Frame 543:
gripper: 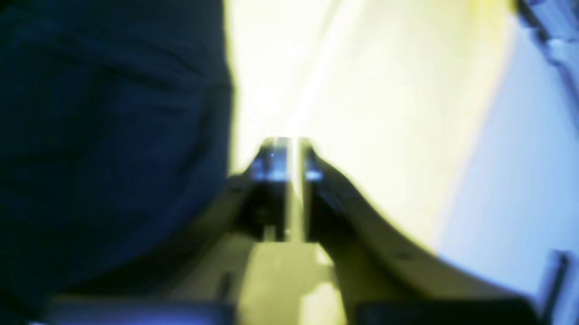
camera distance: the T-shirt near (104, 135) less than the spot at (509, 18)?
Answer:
yes
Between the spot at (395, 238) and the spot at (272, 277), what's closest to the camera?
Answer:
spot at (395, 238)
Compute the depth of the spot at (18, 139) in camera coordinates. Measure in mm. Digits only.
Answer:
152
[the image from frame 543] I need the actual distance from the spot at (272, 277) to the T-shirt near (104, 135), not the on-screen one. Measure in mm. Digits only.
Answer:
165
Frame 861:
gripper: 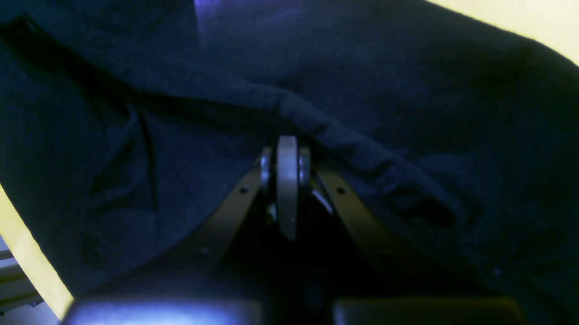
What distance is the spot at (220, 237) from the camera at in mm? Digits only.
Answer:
63
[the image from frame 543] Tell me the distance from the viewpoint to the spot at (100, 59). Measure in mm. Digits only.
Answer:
173
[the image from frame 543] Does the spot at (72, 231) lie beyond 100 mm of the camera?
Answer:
yes
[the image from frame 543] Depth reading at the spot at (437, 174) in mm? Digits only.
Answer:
286
